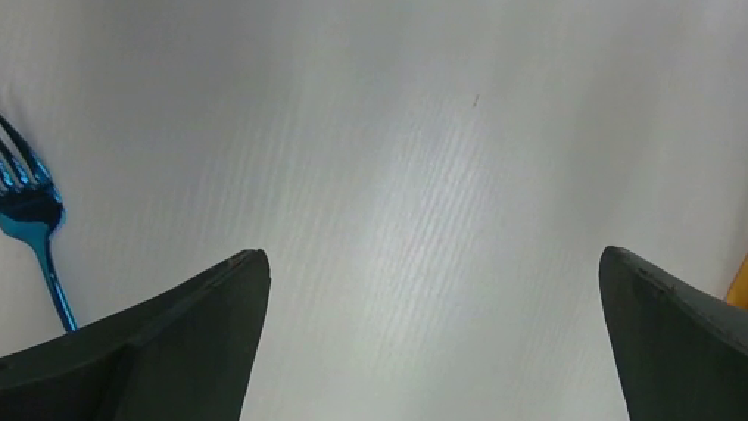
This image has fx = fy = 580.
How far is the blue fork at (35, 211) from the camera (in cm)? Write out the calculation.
Real size ≈ 2.5 cm
Endpoints: (3, 230), (61, 198)
Size in the image = √((61 - 3)² + (230 - 198)²) = 66 px
Depth = focal length × real size / size in the image = 580 × 2.5 / 66 = 22.0 cm
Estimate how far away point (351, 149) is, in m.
0.267
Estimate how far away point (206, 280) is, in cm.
11.8
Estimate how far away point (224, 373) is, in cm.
11.9
